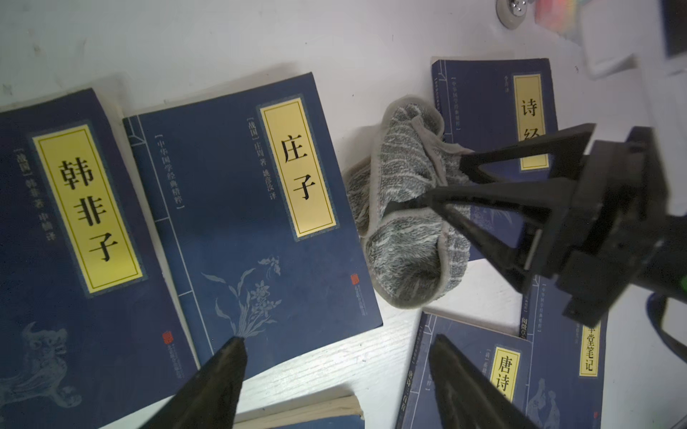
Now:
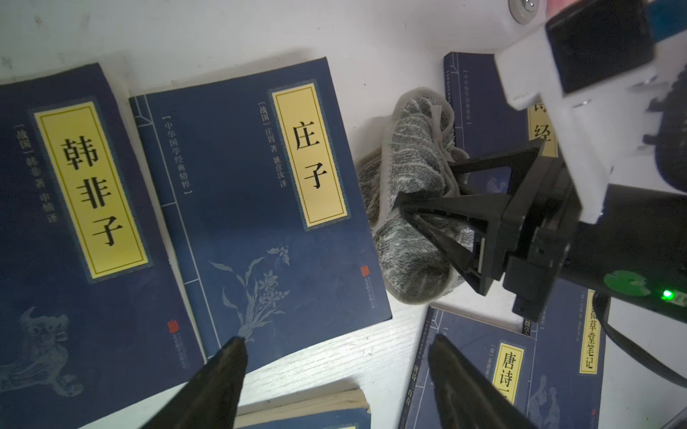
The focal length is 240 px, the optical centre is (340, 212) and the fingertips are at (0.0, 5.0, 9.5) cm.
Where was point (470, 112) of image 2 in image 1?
[459, 118]
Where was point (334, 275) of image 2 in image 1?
[324, 283]
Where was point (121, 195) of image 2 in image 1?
[115, 212]
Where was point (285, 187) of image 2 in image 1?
[274, 199]
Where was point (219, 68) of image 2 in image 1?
[209, 86]
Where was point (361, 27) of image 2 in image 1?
[347, 39]
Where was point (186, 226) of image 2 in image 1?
[179, 239]
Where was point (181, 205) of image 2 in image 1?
[173, 219]
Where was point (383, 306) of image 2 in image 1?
[373, 313]
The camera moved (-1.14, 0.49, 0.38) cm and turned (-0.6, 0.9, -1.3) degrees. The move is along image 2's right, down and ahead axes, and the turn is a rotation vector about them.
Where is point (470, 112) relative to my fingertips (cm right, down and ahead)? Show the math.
Same point in image 1: (459, 118)
Lens distortion: small
Corrected for the turn = (459, 118) rotated by (0.6, -0.9, 1.3) degrees = (457, 119)
Parallax in x = 457 - 470 = -13 px
Pixels from centre = 457 - 340 = 117 px
Depth = (focal length * move right - pixels from centre * move ahead) / parallax = (240 * (-1.14) - 117 * 0.38) / (-13) = (-273.6 - 44.46) / (-13) = -318.06 / (-13) = 24.5 cm
Right of the camera ≈ 13.3 cm
Down from the camera ≈ -9.6 cm
From the fingertips = (right, down, depth) - fingertips = (13.3, -9.6, 24.5) - (0.0, 5.0, 9.5) = (13.3, -14.6, 15.0) cm
Between the fingers? no
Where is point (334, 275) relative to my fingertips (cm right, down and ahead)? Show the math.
Same point in image 1: (324, 283)
Lens distortion: small
Corrected for the turn = (324, 283) rotated by (0.6, -0.9, 1.3) degrees = (319, 280)
Parallax in x = 319 - 334 = -15 px
Pixels from centre = 319 - 340 = -21 px
Depth = (focal length * move right - pixels from centre * move ahead) / parallax = (240 * (-1.14) - (-21) * 0.38) / (-15) = (-273.6 - (-7.98)) / (-15) = -265.62 / (-15) = 17.7 cm
Right of the camera ≈ -0.5 cm
Down from the camera ≈ 4.3 cm
From the fingertips = (right, down, depth) - fingertips = (-0.5, 4.3, 17.7) - (0.0, 5.0, 9.5) = (-0.5, -0.7, 8.2) cm
Between the fingers? no
